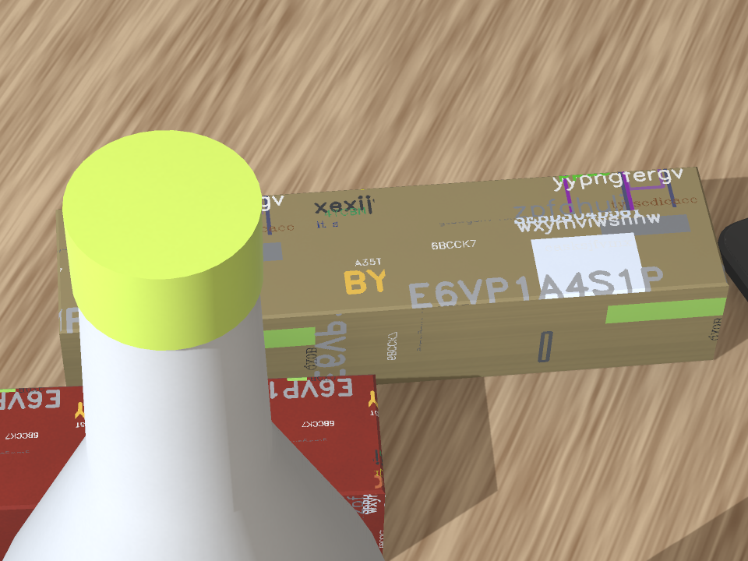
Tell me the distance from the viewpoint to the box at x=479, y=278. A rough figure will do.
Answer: about 685 millimetres
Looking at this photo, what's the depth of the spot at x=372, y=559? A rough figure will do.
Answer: about 436 millimetres
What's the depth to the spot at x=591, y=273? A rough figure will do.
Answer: about 687 millimetres
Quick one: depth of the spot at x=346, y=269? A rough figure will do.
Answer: about 686 millimetres
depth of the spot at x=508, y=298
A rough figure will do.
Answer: about 680 millimetres
